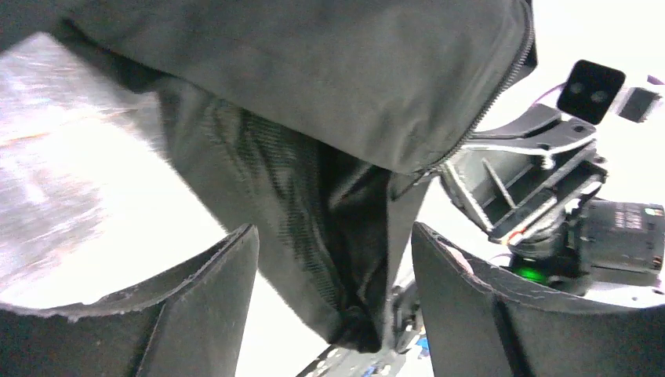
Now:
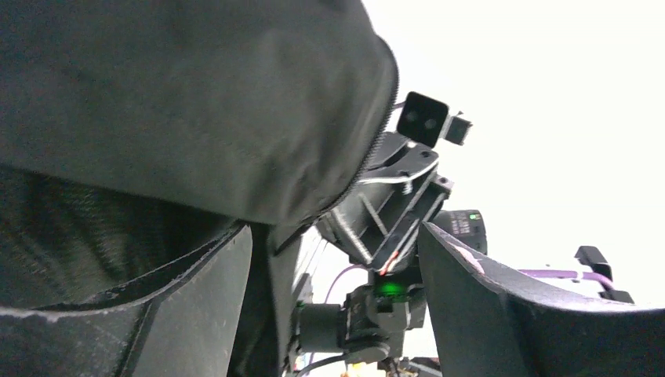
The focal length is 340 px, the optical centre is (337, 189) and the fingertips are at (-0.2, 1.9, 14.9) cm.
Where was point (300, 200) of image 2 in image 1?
[410, 151]
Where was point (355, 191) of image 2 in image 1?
[477, 155]
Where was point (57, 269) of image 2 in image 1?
[250, 181]
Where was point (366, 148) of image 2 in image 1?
[478, 111]
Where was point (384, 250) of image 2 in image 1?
[509, 221]
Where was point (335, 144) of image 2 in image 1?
[445, 104]
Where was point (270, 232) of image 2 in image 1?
[391, 179]
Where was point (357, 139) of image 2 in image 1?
[468, 101]
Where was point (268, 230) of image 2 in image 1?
[389, 177]
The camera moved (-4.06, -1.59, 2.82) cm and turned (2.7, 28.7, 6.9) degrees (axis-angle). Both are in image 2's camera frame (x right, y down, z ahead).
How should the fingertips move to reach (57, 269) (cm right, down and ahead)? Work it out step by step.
In image 1: (250, 181)
Lens distortion: small
Corrected for the turn = (250, 181) rotated by (-2.7, -28.7, -6.9) degrees = (20, 224)
Disparity in y = 224 - 269 = -45 px
Pixels from centre = 224 - 189 = 35 px
Depth = (focal length * move down - pixels from centre * move ahead) / disparity = (340 * (-1.59) - 35 * 2.82) / (-45) = (-540.6 - 98.7) / (-45) = -639.3 / (-45) = 14.2 cm
Right of the camera: about -11.9 cm
Down from the camera: about 3.4 cm
From the fingertips = (right, down, depth) - fingertips = (-11.9, 3.4, 14.2) - (-0.2, 1.9, 14.9) = (-11.7, 1.5, -0.7) cm
Is that point where the fingertips would close? no
